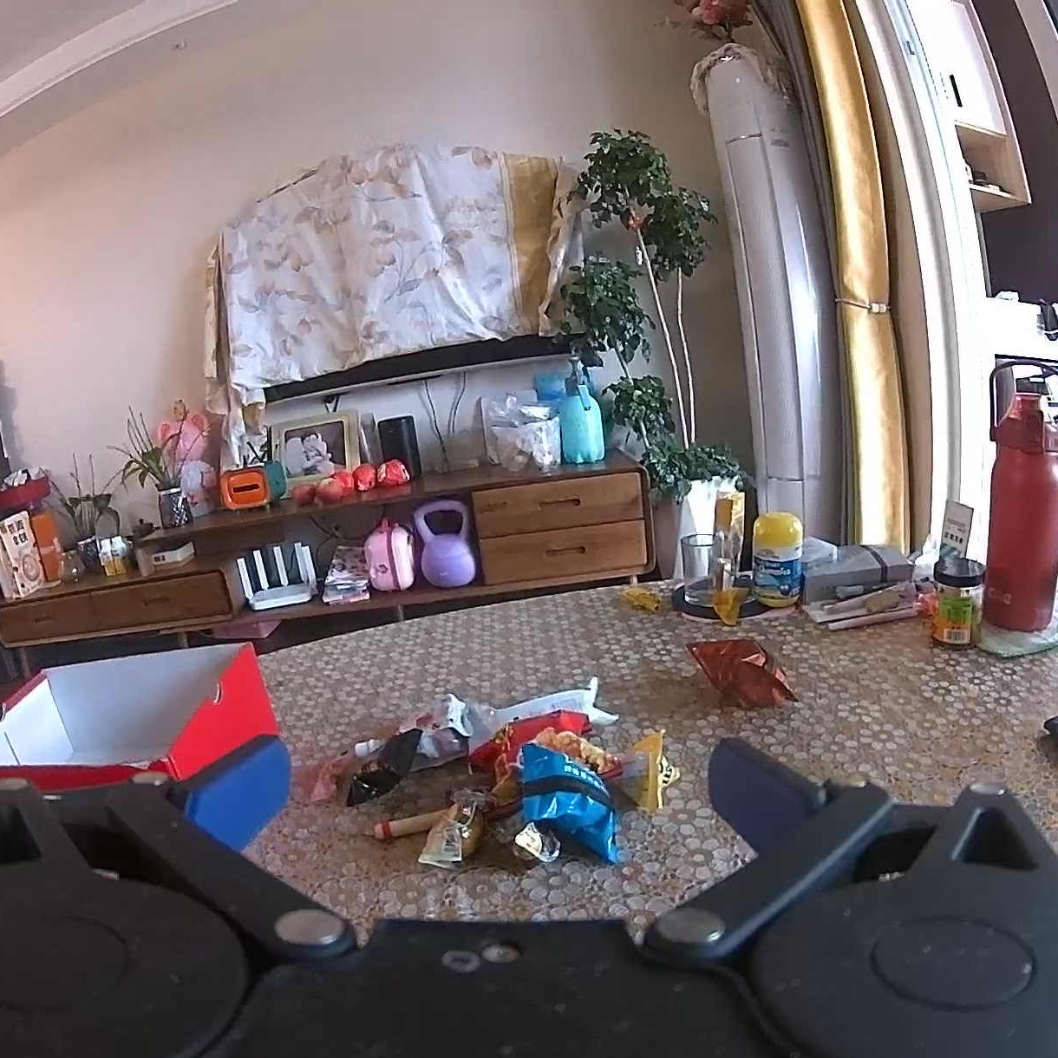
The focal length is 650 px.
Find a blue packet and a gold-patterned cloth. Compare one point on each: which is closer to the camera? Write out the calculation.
Blue packet: pixel (562, 796), depth: about 39.5 cm
Gold-patterned cloth: pixel (914, 718), depth: about 47.7 cm
Comparison: 39.5 < 47.7
Closer: blue packet
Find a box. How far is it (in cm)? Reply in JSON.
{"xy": [94, 721], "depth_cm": 60.0}
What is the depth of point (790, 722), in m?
0.517
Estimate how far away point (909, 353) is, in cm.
147.3
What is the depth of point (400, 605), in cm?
197.9
